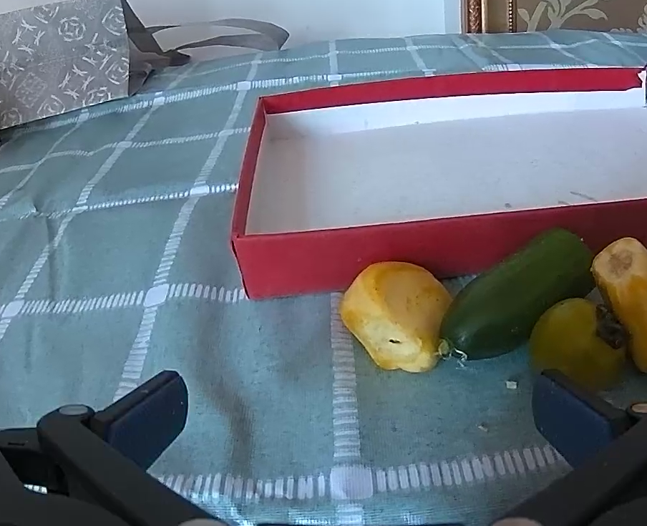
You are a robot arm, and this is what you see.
Operator: Camera-to-pixel x=469, y=303 range? In centimetres, please.
Robot: 18.8 cm
Operator: Which has the larger depth value, pixel x=67, y=344 or pixel x=416, y=519?
Robot: pixel x=67, y=344
Operator: Is pixel x=77, y=188 less than 24 cm away from where the picture was taken? Return a boolean.
Robot: false
Operator: Which of pixel x=29, y=201 and pixel x=147, y=245 is the camera farther from?
Robot: pixel x=29, y=201
Operator: How far away from the viewer does pixel x=341, y=384 sit? In centimetres, please.
Robot: 19.6 cm
